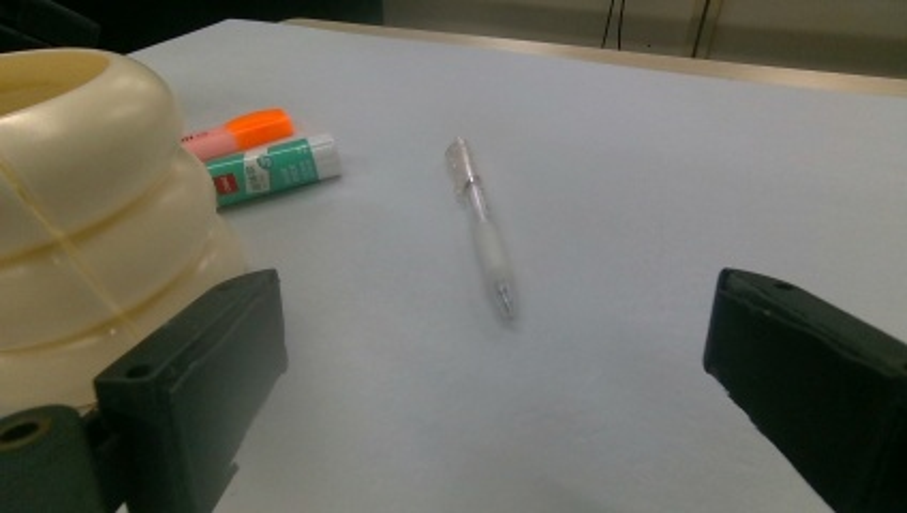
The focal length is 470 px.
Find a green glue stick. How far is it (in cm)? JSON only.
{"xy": [291, 165], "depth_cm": 25.8}
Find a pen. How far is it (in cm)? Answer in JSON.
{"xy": [488, 246], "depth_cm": 21.2}
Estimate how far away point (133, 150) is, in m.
0.136
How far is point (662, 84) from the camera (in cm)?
34.6
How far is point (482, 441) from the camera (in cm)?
14.7
